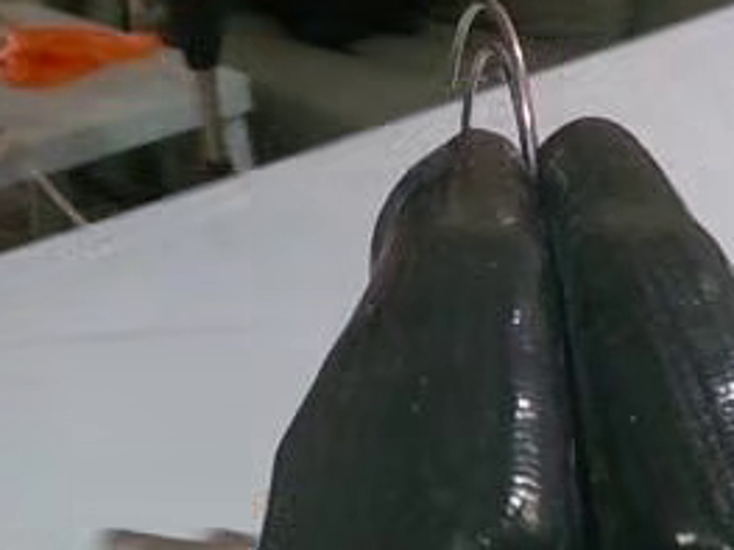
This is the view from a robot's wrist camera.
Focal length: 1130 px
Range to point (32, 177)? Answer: roughly 133.8cm
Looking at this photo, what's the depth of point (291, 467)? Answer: roughly 6.7cm
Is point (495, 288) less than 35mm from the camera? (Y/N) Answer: N
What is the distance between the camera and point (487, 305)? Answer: roughly 6.9cm
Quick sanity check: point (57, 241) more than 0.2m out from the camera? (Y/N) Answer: Y
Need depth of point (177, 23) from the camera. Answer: roughly 118.8cm
